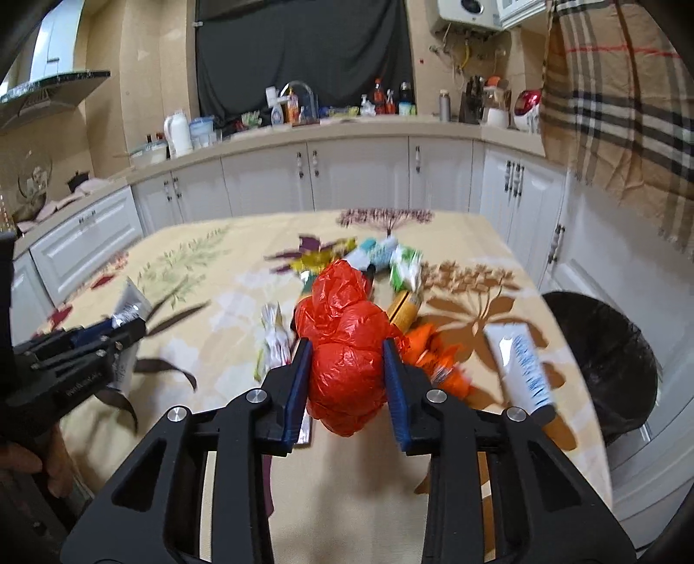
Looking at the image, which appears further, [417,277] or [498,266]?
[498,266]

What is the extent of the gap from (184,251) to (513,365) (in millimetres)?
499

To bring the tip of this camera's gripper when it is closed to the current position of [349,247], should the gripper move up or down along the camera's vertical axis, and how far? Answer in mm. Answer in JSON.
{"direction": "up", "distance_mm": 76}

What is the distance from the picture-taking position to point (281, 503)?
0.11 metres

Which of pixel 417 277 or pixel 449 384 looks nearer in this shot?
pixel 449 384

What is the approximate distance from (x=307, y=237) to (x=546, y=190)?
694 mm

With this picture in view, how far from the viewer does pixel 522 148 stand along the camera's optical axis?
0.65m

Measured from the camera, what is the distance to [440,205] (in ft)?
3.79

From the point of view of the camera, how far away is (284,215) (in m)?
0.51

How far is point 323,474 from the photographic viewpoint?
0.13 m

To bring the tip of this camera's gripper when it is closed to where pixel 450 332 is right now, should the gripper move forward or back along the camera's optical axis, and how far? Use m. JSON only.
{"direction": "forward", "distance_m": 0.086}

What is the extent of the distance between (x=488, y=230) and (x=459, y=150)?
2.714ft

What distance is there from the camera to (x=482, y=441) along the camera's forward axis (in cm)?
6.2

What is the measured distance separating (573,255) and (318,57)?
1.73 m

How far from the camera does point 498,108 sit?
3.196 ft

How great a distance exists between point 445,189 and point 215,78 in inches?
67.52

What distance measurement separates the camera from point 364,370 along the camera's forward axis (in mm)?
104

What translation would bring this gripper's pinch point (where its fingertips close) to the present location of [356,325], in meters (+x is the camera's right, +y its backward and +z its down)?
(0.003, 0.012, -0.016)

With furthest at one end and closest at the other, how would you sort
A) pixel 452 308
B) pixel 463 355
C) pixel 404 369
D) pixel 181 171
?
pixel 181 171
pixel 452 308
pixel 463 355
pixel 404 369

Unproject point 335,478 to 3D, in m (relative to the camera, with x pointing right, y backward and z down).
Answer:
(-0.008, -0.124, 0.116)

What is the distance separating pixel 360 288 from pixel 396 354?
0.145 ft

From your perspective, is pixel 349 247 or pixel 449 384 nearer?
pixel 449 384

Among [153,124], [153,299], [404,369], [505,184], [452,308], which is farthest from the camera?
[153,124]

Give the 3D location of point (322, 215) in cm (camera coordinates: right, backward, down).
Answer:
(-4.8, -48.4, -11.9)

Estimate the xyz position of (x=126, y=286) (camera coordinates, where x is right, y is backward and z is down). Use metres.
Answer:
(-0.190, -0.171, 0.006)

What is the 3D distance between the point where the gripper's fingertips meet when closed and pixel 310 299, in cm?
3.9

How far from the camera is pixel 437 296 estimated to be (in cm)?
25.8
